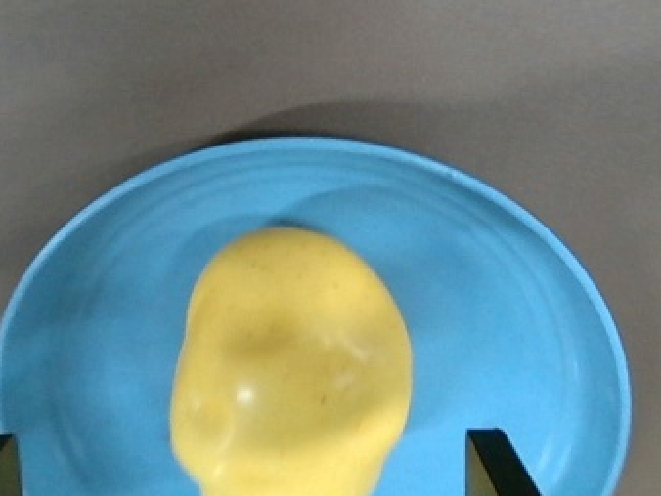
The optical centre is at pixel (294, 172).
1. Give me the position of the yellow potato, taking the gripper's closed fingertip point as the reference, in centimeters along the camera axes (x forward, y left, z up).
(3.2, -1.0, 0.3)
